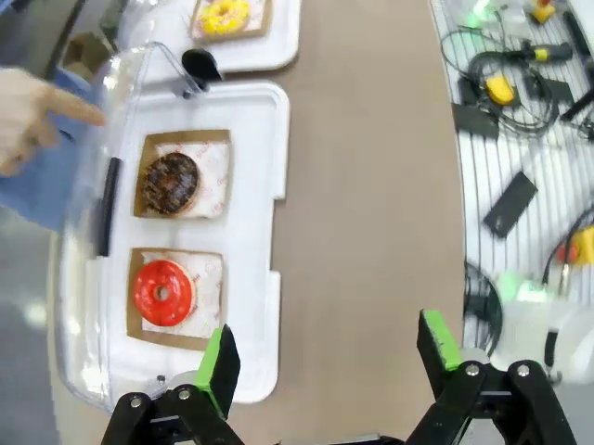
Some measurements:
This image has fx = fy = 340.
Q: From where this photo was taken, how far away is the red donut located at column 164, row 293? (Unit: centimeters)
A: 43.2 cm
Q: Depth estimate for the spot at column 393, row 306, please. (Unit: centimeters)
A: 42.6 cm
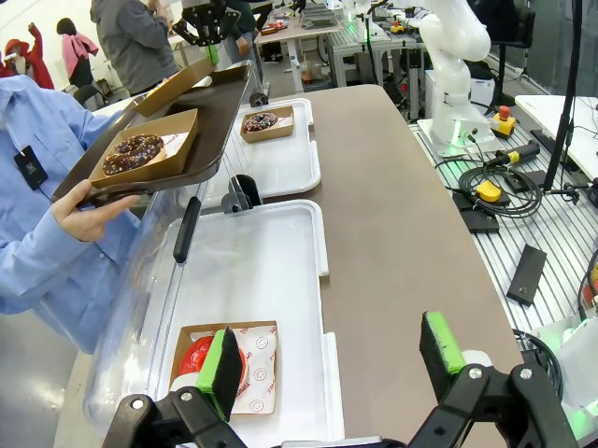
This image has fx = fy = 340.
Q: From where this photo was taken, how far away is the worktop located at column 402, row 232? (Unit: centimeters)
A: 55.9 cm
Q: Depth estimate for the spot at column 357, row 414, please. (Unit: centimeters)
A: 36.1 cm
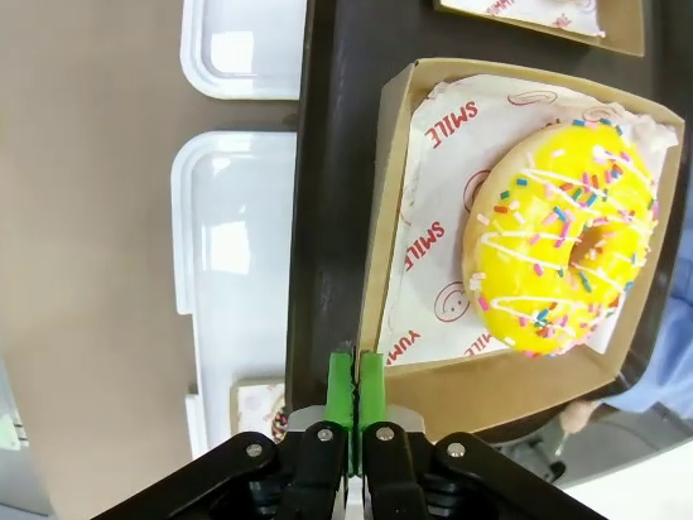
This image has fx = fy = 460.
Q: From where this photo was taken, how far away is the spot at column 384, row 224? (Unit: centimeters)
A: 14.2 cm
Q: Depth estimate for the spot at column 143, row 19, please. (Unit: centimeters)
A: 37.4 cm
